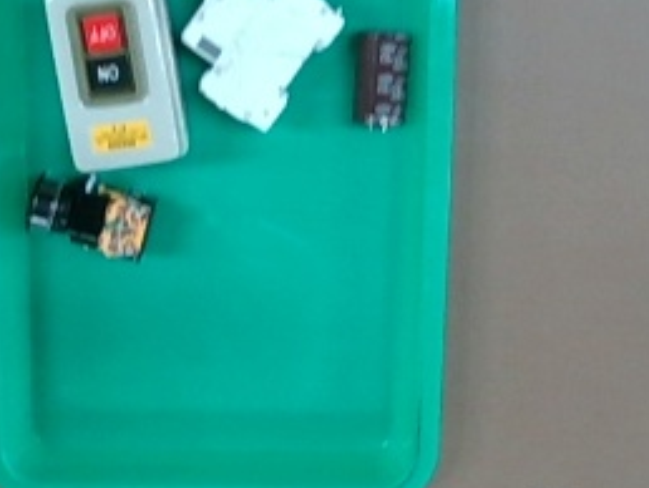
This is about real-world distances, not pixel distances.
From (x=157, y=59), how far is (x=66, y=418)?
0.23 meters

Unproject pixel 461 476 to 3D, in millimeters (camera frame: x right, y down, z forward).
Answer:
(83, 141, 613)

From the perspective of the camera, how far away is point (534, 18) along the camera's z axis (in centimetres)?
54.3

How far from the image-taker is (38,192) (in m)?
0.53

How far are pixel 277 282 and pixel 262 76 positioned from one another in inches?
5.07

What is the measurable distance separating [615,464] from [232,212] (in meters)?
0.28

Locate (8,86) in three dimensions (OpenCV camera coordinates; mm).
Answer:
(-173, -86, 524)

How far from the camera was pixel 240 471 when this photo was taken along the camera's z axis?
1.930 feet

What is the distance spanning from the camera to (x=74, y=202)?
0.53 m

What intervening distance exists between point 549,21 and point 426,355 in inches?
7.95

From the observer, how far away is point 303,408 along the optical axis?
23.46 inches

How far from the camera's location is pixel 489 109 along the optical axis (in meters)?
0.56

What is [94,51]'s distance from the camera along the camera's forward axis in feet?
1.60

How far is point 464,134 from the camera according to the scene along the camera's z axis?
21.98 inches

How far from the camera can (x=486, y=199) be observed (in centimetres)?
56.9

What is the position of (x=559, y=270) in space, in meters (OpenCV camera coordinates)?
(0.138, 0.015, 0.581)

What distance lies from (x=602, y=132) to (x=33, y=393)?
368mm

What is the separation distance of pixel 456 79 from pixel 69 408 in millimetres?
301
